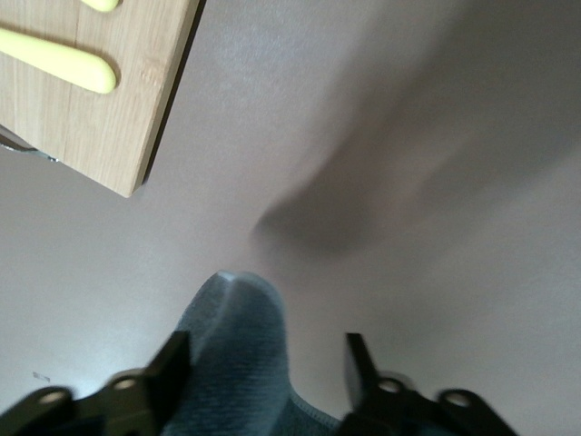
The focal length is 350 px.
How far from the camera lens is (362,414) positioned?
92 mm

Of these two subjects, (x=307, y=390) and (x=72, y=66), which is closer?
(x=72, y=66)

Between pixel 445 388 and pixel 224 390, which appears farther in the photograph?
pixel 445 388

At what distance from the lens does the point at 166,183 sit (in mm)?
269

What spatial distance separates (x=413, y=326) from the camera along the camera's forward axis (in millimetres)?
307

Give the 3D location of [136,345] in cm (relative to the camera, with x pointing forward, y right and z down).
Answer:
(43.3, -19.4, 15.7)

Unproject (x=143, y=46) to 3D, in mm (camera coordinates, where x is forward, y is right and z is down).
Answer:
(195, -84, -97)

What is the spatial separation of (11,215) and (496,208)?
412 mm

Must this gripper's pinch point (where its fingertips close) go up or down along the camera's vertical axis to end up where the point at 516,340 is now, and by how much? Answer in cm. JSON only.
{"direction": "down", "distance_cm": 4.2}

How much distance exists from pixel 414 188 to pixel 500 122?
0.199 ft

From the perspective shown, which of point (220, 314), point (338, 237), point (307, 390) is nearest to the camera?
point (220, 314)

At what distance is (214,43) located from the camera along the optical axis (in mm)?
199

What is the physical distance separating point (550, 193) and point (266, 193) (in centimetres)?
18.1

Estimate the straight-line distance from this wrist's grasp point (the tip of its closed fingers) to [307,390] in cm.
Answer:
28.8

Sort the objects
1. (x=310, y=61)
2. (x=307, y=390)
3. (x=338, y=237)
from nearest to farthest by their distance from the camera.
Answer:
1. (x=310, y=61)
2. (x=338, y=237)
3. (x=307, y=390)

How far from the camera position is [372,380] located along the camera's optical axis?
0.12 m

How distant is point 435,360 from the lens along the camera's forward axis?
32.9 cm

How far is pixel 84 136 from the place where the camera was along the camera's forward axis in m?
0.24

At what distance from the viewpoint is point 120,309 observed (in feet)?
1.28

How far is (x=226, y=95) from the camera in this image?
21.7cm

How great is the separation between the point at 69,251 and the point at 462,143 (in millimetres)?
359

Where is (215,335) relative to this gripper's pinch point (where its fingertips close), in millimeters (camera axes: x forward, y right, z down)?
(-2, -25, -6)

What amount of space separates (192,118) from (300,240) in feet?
0.39

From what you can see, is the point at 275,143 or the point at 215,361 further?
the point at 275,143

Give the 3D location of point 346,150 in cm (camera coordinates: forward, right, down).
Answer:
(22.2, 3.4, -4.4)

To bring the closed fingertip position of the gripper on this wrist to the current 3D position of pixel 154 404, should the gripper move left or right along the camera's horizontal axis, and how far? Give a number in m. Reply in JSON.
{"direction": "left", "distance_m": 0.034}

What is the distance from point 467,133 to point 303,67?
101 mm
